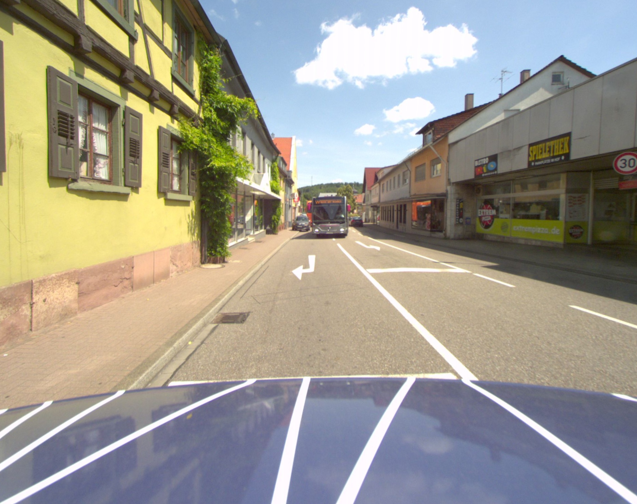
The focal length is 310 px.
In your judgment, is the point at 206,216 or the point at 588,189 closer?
the point at 206,216

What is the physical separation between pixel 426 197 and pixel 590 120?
13.9m

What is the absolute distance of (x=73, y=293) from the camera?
4.32 meters

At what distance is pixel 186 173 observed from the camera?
7.73m

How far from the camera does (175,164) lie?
7395mm

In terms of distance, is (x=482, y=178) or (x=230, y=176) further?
(x=482, y=178)

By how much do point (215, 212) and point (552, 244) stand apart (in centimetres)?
1401

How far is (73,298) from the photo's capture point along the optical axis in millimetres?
4314

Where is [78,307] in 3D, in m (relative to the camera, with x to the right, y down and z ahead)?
(-3.48, 0.78, 4.43)

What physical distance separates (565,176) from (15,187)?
663 inches

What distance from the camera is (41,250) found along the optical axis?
12.4 ft

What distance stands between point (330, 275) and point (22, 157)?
678 centimetres

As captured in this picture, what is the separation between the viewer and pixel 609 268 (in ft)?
30.8

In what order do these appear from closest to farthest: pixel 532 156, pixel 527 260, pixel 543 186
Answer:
pixel 527 260
pixel 532 156
pixel 543 186

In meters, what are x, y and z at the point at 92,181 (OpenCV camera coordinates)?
(-3.68, -1.15, 4.81)

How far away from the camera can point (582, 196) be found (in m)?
12.9

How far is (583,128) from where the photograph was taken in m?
10.3

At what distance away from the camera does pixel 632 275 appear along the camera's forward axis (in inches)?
327

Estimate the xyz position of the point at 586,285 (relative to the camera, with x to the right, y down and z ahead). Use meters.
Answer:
(6.33, 0.76, 7.69)

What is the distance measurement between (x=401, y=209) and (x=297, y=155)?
23.7m

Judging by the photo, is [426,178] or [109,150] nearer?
[109,150]

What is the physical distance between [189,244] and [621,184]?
14.5 m

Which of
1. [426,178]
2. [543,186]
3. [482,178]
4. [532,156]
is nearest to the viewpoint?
[532,156]
